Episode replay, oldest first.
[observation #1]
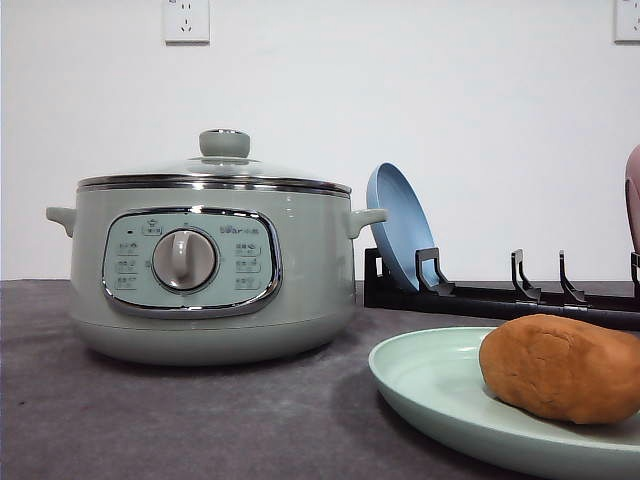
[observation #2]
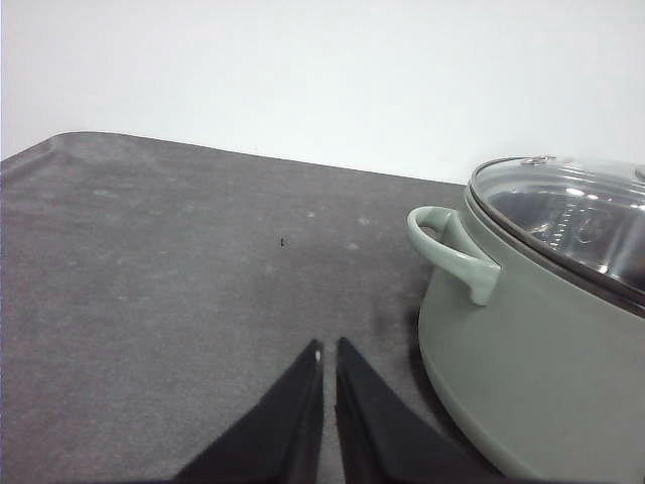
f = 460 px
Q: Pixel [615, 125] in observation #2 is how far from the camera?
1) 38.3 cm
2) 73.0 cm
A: 2
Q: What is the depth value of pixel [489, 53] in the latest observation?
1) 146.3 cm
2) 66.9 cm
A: 2
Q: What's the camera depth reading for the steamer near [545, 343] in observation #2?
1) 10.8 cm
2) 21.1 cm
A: 2
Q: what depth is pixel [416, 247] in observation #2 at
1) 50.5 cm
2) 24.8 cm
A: 2
